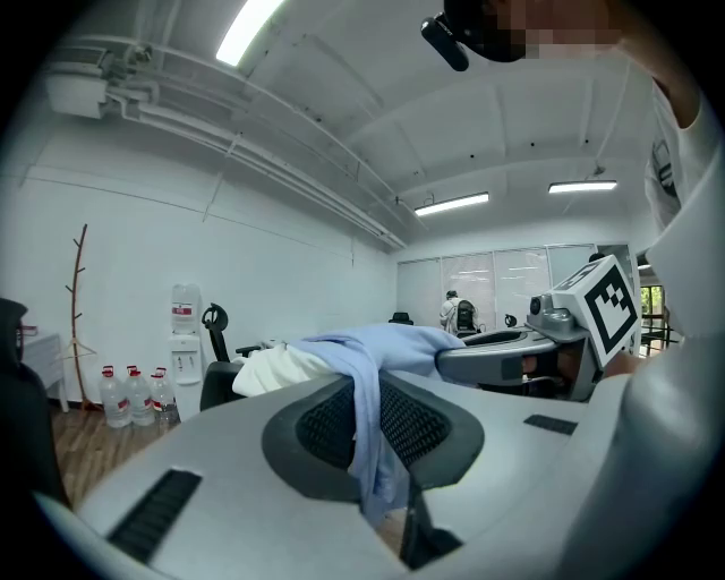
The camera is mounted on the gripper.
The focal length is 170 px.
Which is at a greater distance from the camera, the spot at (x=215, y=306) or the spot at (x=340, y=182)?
Probably the spot at (x=340, y=182).

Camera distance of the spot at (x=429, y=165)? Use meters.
I'd estimate 2.53 metres.

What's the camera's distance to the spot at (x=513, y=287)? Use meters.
That's 2.55 metres.

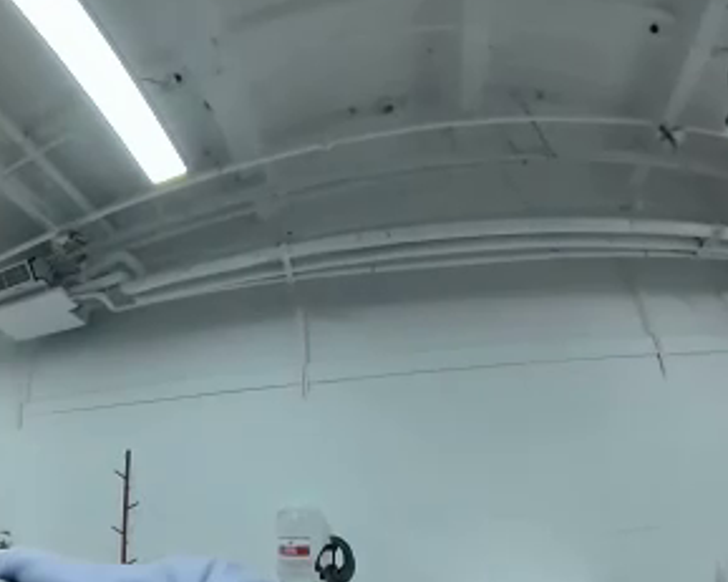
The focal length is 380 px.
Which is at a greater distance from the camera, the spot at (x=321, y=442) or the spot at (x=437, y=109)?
Probably the spot at (x=437, y=109).

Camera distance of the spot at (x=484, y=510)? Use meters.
I'd estimate 2.01 metres.

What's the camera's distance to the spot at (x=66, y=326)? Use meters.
That's 2.37 metres.

